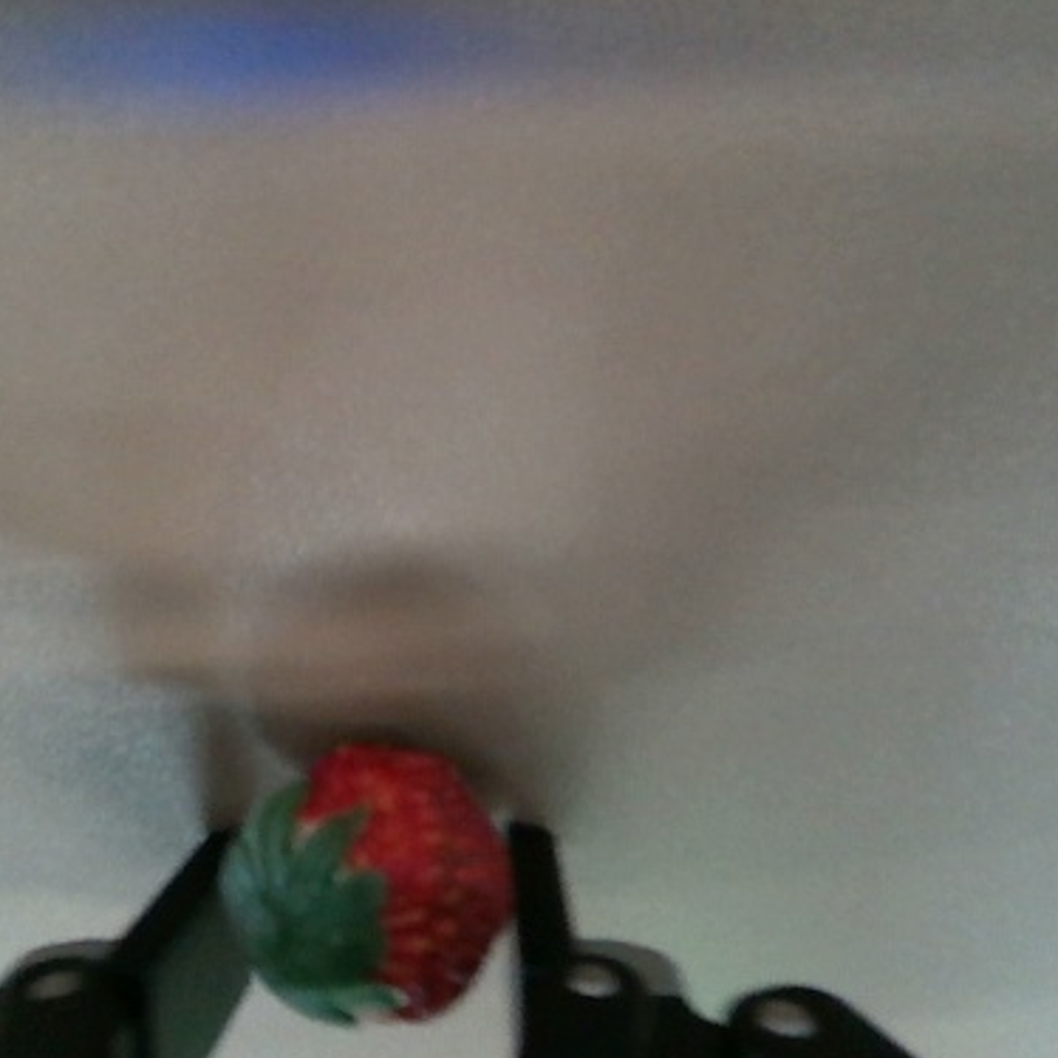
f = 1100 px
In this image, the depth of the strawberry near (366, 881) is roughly 5 inches.
